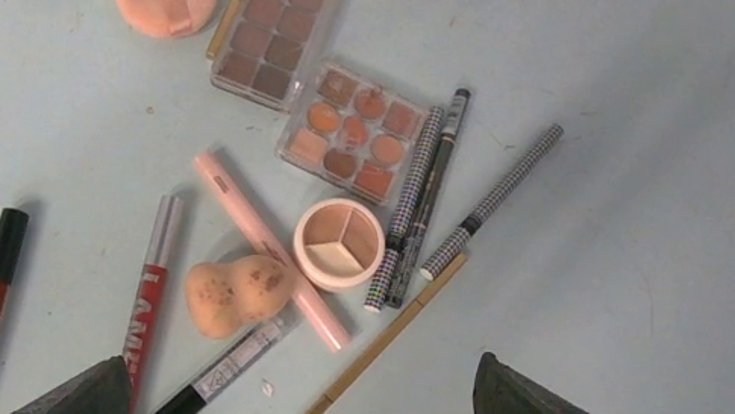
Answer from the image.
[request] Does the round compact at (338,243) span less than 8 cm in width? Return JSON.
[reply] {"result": true}
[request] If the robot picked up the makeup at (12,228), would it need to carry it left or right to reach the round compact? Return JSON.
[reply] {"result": "right"}
